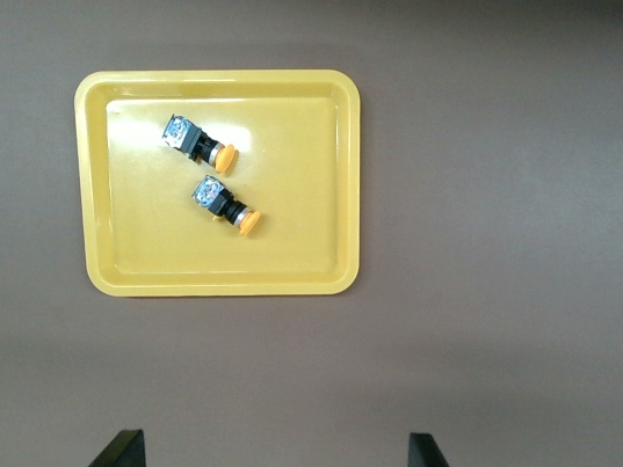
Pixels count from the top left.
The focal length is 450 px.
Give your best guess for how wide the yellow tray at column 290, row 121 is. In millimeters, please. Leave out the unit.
333
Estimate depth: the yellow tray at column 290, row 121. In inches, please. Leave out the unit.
22
